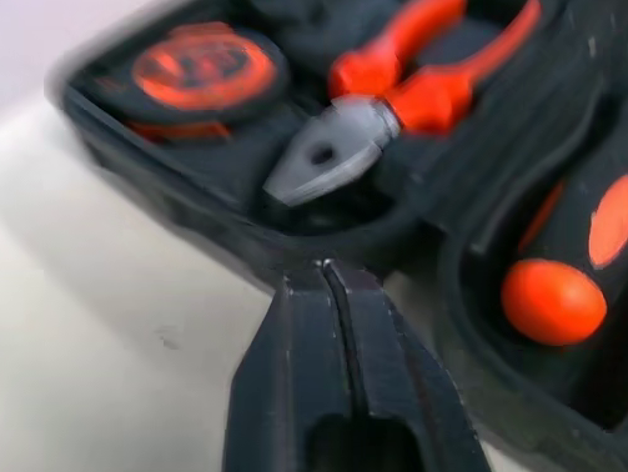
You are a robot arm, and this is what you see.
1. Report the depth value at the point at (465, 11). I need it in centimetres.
20
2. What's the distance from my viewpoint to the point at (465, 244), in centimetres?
12
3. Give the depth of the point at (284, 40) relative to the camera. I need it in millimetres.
184
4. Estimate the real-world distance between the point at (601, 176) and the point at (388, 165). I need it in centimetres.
5
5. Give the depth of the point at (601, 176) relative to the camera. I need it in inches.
5
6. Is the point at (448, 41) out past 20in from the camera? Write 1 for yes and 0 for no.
0
